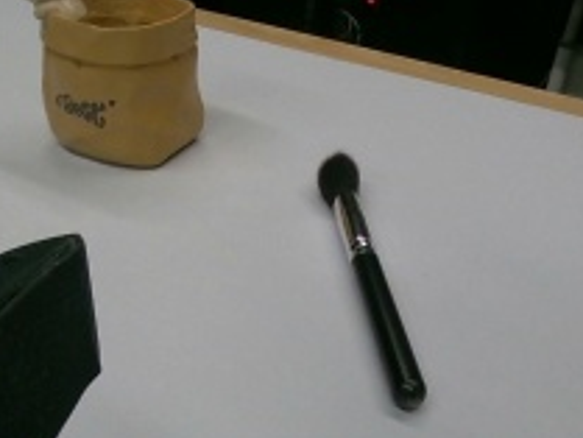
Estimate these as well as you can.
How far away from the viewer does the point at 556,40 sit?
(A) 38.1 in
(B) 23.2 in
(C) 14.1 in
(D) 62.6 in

D

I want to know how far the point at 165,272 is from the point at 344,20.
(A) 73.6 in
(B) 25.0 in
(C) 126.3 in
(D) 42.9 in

A

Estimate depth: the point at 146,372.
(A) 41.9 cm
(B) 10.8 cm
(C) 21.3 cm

C

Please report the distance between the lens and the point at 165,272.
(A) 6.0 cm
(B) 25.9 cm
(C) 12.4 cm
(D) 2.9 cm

B

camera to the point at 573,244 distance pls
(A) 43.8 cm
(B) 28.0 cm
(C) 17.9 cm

B

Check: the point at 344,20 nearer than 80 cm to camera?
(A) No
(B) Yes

A

